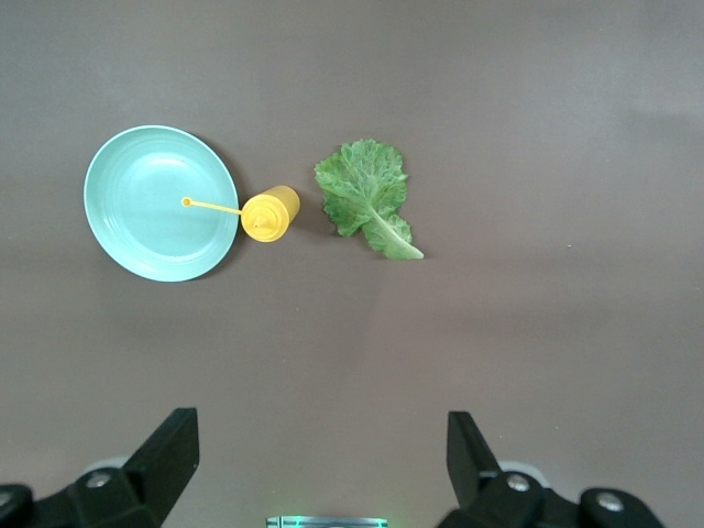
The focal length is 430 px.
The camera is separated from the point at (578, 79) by 52 cm.
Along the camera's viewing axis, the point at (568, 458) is 65 cm out.
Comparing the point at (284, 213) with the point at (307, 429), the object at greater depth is the point at (307, 429).
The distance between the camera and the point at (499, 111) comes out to 53 cm.
